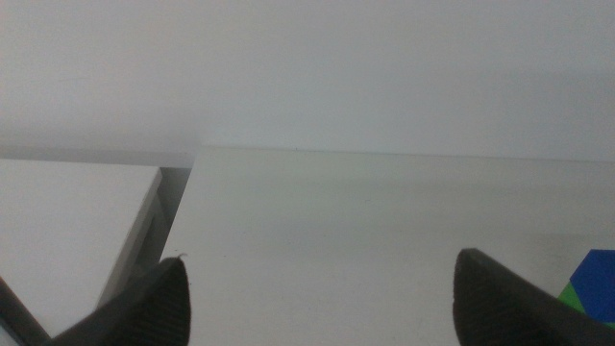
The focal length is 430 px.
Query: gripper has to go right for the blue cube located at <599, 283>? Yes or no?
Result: Yes
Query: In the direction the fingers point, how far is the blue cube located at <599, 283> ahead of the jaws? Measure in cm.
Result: Approx. 24.5 centimetres
